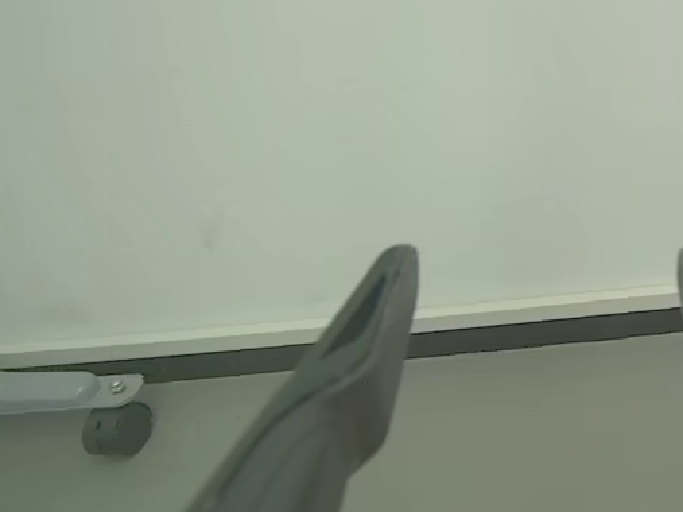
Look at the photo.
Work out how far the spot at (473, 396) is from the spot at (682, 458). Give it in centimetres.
Roughly 23.3 cm.

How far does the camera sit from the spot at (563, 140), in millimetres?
Roughly 606 mm.

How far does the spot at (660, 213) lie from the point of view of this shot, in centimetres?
Roughly 63.6 cm.

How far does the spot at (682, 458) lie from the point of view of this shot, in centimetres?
Roughly 58.3 cm.

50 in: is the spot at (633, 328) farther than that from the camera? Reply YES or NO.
NO.

